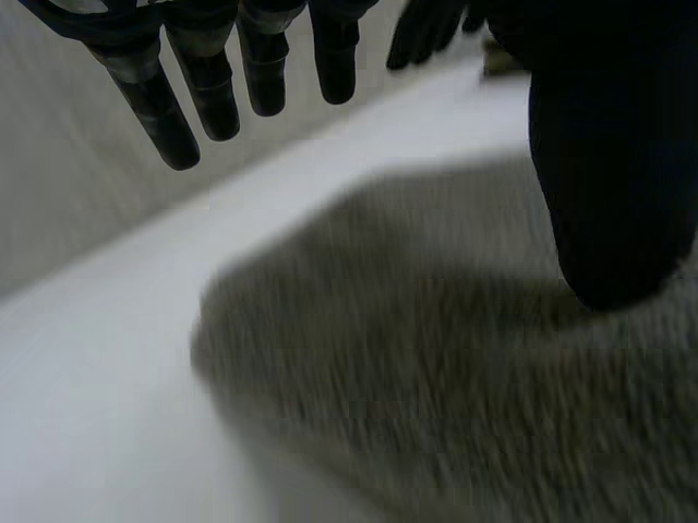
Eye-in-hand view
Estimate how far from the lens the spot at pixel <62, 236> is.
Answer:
21.8 inches
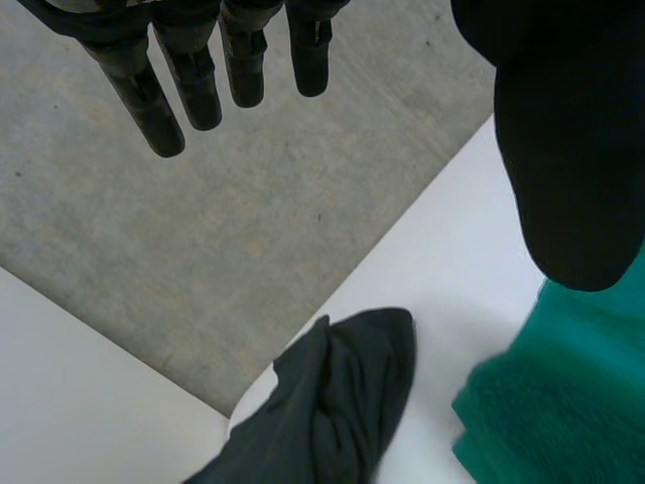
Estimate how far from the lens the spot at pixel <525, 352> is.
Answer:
10.0 inches
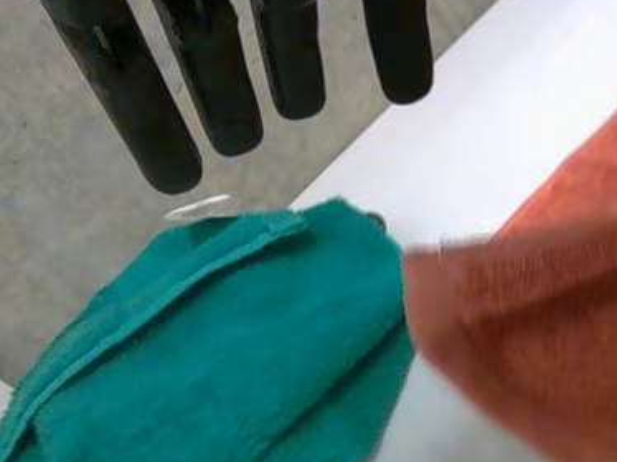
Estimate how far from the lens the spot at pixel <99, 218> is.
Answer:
25.5 inches
